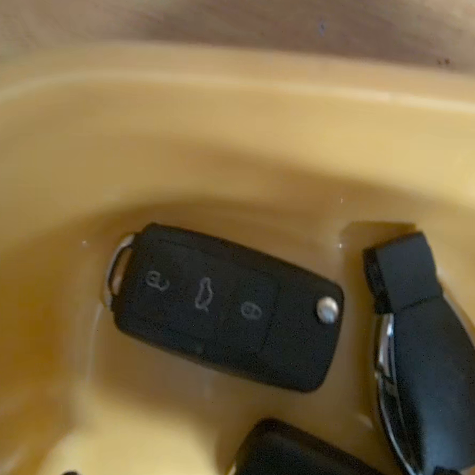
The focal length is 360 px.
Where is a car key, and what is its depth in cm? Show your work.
Location: (213, 300)
Endpoints: (109, 267), (336, 342)
Size in the image = √((336 − 109)² + (342 − 267)²) = 239 px
Actual size ≈ 7.0 cm
Distance from the camera = focal length × actual size / size in the image = 360 × 7.0 / 239 = 10.5 cm
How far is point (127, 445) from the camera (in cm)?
11.1
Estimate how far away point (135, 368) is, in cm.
11.1
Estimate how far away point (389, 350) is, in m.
0.105
